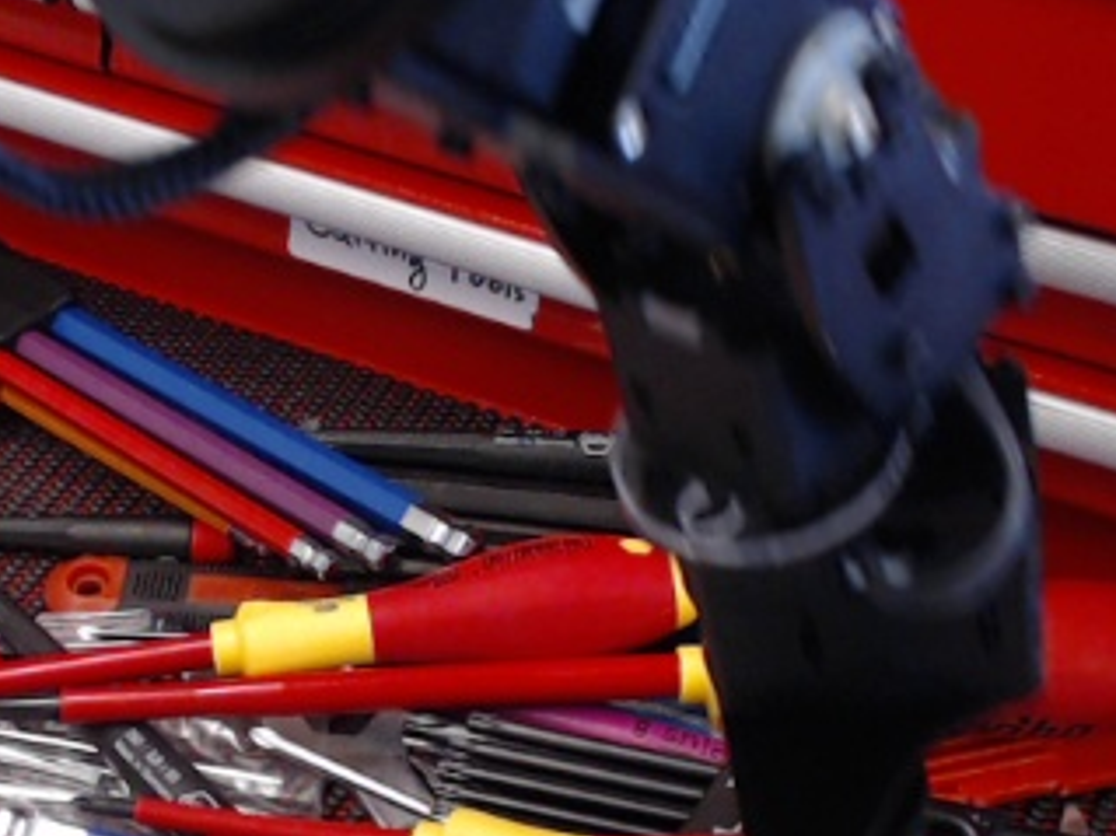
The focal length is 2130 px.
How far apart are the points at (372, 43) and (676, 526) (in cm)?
11.7
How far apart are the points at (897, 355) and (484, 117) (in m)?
0.079
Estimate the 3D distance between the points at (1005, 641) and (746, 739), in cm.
4.0
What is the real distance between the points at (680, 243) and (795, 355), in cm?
2.3
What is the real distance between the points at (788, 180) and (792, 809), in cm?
11.0
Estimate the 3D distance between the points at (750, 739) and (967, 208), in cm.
9.1
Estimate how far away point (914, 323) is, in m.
0.254
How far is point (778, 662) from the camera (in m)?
0.304
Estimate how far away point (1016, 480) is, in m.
0.275
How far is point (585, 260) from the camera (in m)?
0.272
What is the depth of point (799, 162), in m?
0.221
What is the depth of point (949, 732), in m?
0.304
